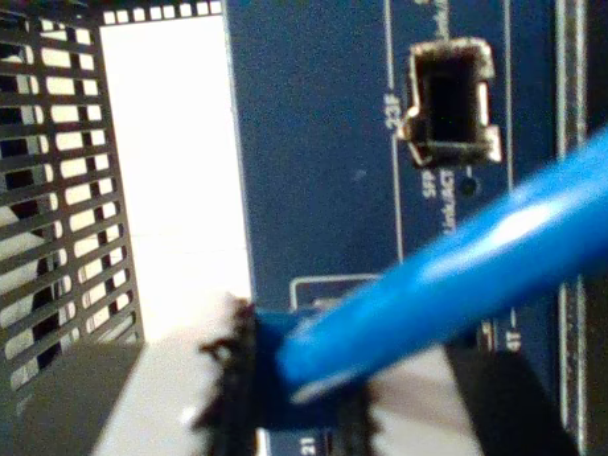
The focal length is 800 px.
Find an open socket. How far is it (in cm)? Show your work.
Location: (451, 103)
Opposite edges: (439, 39), (453, 167)
Span in pixels = √((453 − 439)² + (167 − 39)²) = 129 px
Real span ≈ 1.8 cm
Depth = focal length × real span / span in pixels = 800 × 1.8 / 129 = 11.2 cm
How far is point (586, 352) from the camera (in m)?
0.110
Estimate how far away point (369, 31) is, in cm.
11.2
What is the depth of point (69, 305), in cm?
44.1
